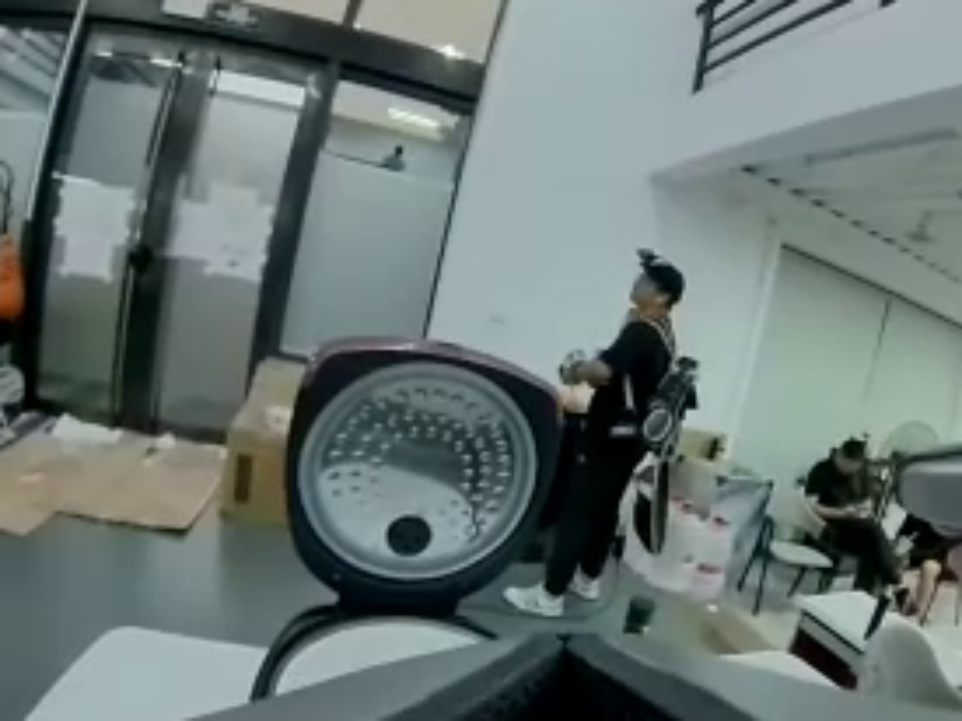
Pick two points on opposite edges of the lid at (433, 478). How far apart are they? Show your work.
Actual size ≈ 25.7 cm
Endpoints: (288, 461), (548, 493)
Size in the image = √((548 − 288)² + (493 − 461)²) = 262 px
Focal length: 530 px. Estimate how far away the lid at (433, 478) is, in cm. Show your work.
Distance = focal length × actual size / size in the image = 530 × 25.7 / 262 = 52.0 cm
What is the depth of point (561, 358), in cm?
337.4
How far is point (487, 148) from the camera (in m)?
3.052
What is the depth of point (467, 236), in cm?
310.5
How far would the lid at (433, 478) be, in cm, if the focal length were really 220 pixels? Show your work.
Distance = focal length × actual size / size in the image = 220 × 25.7 / 262 = 21.6 cm
